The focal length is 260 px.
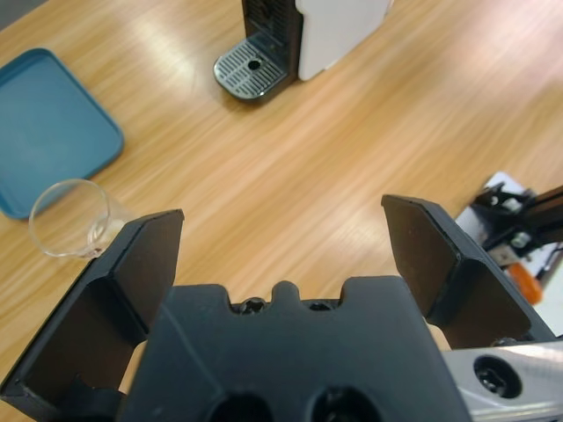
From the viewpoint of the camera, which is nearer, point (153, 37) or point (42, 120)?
point (42, 120)

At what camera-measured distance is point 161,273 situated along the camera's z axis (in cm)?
10.1

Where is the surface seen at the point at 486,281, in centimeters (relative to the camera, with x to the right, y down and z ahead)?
(5.6, 1.5, 7.3)

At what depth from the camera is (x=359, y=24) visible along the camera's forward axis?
0.352 metres

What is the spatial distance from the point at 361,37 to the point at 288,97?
14.4 cm

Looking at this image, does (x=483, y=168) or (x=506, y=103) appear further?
(x=506, y=103)

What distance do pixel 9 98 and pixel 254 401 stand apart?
1.754ft

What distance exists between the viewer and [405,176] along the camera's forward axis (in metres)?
0.339

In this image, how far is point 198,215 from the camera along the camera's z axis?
31.7 centimetres

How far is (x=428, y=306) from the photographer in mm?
89

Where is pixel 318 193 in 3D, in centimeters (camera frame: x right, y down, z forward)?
(4.0, -4.3, 32.9)

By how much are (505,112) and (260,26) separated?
36.0cm

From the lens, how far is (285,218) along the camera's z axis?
320mm

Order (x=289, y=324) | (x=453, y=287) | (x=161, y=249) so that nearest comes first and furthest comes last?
(x=289, y=324)
(x=453, y=287)
(x=161, y=249)

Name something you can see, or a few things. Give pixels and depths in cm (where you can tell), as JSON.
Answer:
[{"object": "clear glass", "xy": [69, 221]}, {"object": "teal tray", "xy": [48, 123], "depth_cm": 34.0}]

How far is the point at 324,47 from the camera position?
0.334 m

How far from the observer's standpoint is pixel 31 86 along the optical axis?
35.4 centimetres

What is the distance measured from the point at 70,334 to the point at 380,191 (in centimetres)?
32.8
